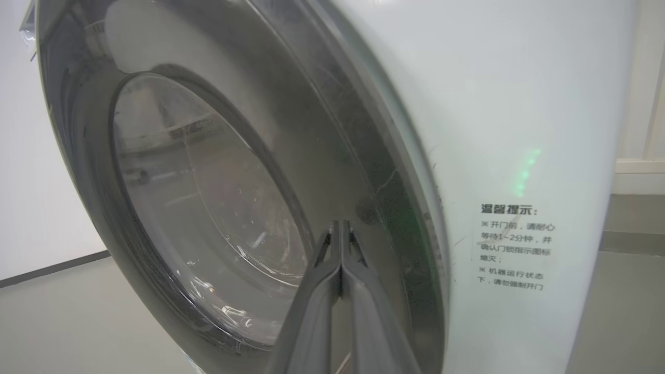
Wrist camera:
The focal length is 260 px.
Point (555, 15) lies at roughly 8 cm from the camera.
